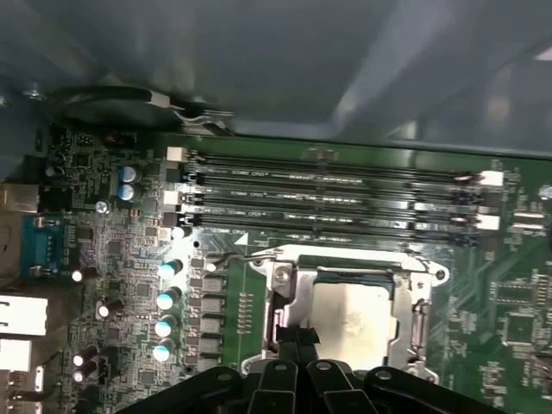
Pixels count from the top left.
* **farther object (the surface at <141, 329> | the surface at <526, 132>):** The surface at <141, 329>
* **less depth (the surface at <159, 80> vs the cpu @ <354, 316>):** The surface at <159, 80>
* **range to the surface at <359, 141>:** 175 millimeters
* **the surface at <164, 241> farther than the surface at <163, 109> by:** 36 millimeters
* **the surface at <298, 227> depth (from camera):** 178 millimeters
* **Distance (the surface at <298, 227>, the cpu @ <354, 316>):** 53 millimeters
